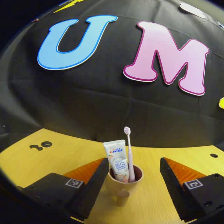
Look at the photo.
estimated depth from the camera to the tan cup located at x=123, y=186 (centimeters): 15.7
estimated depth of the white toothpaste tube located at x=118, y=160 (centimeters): 19.1
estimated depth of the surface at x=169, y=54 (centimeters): 27.8
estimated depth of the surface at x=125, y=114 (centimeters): 38.8
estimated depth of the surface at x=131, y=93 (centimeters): 35.1
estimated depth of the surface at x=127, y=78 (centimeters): 33.1
